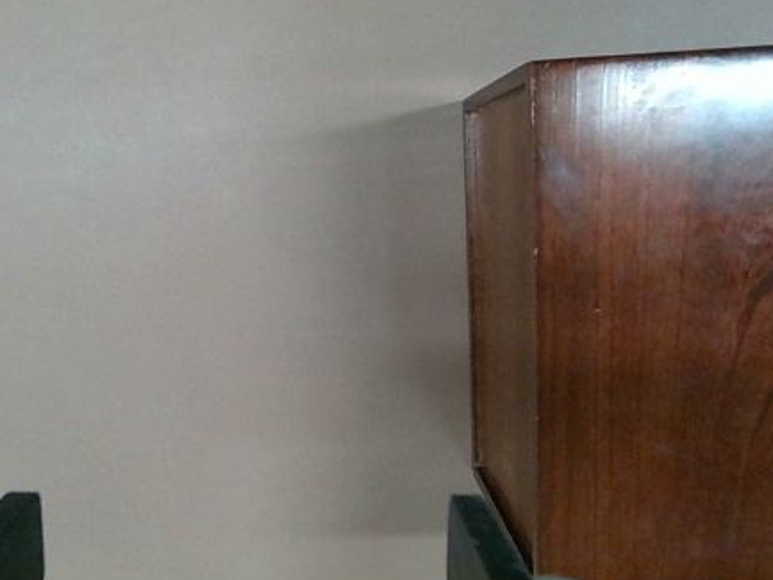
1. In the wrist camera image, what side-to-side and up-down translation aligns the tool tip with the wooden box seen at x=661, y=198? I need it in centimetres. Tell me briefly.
Move 23.2 centimeters to the right and 8.3 centimeters up.
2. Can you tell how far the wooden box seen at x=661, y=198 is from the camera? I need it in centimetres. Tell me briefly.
Maybe 40.9 centimeters.
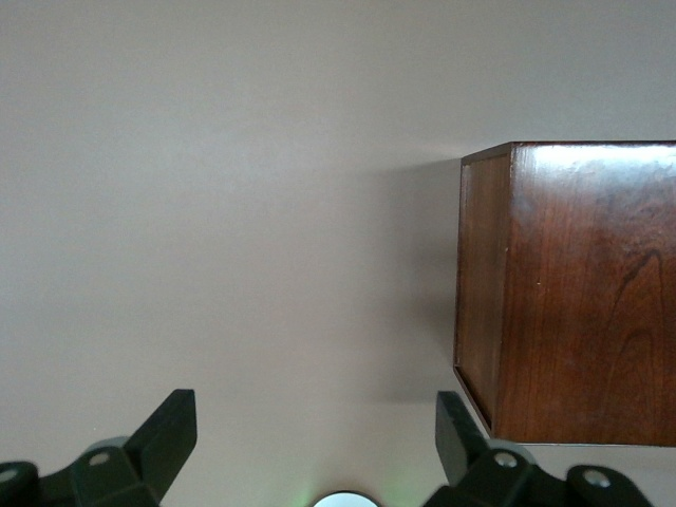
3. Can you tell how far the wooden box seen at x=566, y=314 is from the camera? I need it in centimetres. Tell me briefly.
Maybe 44.7 centimeters.
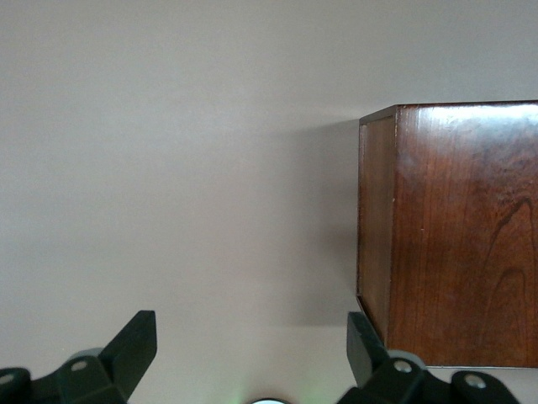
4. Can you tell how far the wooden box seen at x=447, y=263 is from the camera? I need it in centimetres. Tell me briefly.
Maybe 40.8 centimeters.
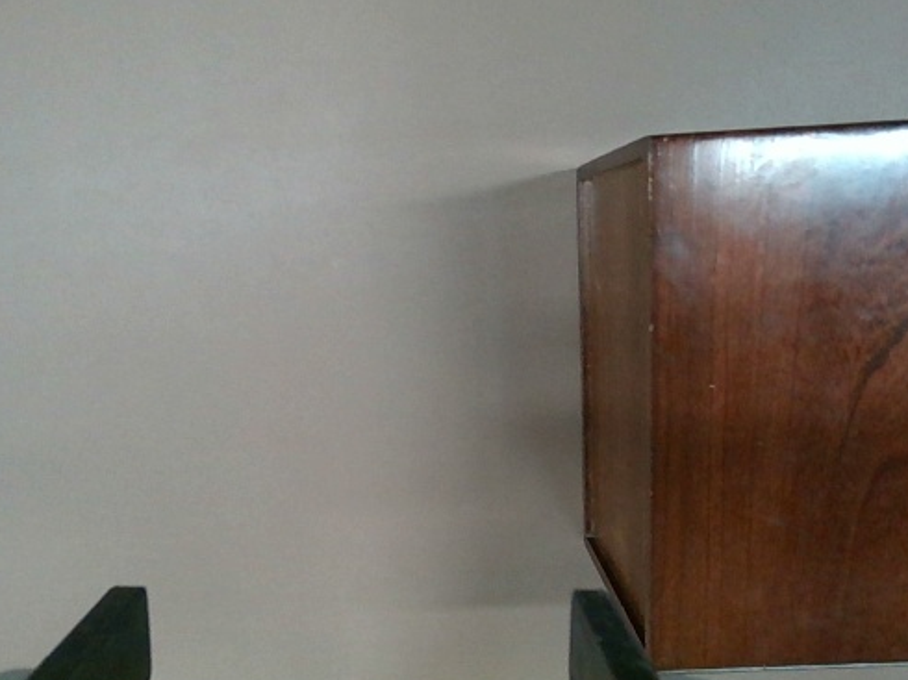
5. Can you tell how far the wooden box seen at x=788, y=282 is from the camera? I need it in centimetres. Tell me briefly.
Maybe 42.6 centimeters.
